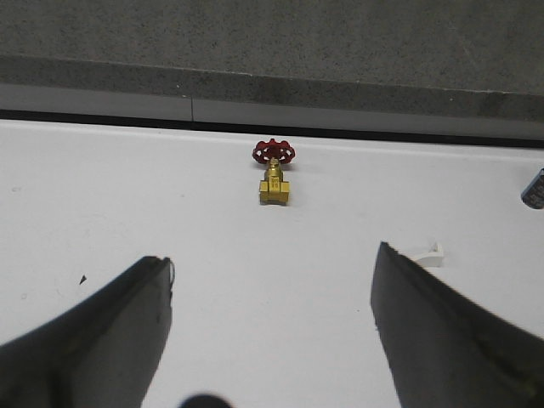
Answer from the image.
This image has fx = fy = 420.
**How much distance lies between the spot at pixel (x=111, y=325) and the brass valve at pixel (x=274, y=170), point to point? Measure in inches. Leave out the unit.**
16.3

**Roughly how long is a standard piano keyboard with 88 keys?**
About 1.2 metres

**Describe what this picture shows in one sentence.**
A brass valve with a red handwheel lies on a white surface, with a small white object and part of a dark object to its right and blurry dark gripper fingers in the foreground.

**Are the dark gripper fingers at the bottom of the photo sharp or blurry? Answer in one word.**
Blurry

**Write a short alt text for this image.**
A robot gripper's view of a small valve on a white surface.

